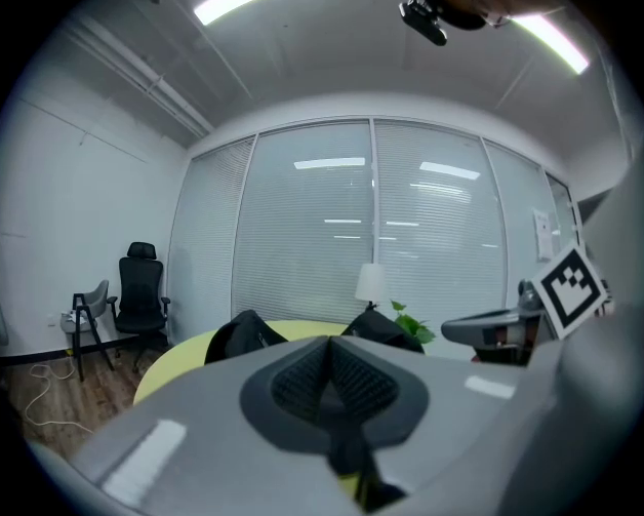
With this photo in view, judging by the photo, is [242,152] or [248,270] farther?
[242,152]

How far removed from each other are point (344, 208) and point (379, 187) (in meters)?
0.312

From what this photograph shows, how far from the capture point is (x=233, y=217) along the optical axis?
1.224 meters

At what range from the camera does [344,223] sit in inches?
41.09

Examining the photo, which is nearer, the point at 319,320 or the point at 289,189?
the point at 319,320

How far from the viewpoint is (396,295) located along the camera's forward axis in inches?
36.62

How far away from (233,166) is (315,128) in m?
0.887

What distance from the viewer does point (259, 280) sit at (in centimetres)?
111.1

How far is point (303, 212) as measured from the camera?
3.637 ft

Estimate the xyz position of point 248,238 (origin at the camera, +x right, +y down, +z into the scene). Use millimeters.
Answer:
(-588, -157, 1170)

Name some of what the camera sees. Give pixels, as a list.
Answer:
- thin black strap [348, 458]
- backpack [239, 334]

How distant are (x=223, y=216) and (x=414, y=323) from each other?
158.3 cm

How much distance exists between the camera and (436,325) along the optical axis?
850 mm

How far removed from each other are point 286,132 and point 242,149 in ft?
1.639

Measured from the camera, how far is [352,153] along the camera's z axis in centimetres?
109.4

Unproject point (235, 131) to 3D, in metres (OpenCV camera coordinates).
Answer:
(-1.020, -1.491, 1.385)

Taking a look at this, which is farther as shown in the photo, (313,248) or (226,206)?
(226,206)

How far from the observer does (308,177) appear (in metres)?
1.136
